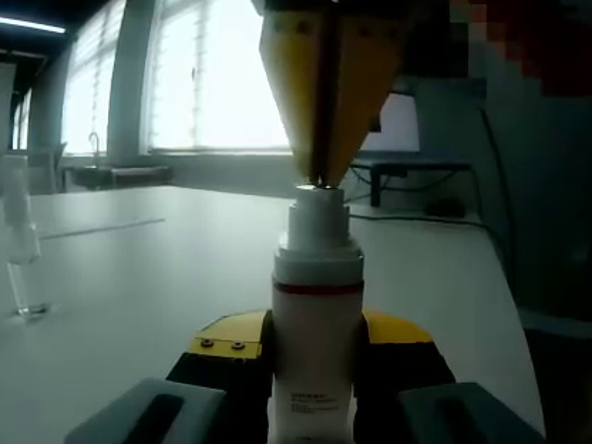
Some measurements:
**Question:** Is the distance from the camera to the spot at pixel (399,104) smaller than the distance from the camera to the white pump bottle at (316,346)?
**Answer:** No.

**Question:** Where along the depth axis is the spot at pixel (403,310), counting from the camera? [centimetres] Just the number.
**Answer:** 25

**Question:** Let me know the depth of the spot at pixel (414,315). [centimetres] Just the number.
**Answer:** 24

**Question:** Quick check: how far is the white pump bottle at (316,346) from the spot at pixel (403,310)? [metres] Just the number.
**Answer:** 0.18

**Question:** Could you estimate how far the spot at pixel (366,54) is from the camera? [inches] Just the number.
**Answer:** 3

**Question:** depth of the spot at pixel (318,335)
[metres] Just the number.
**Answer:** 0.09

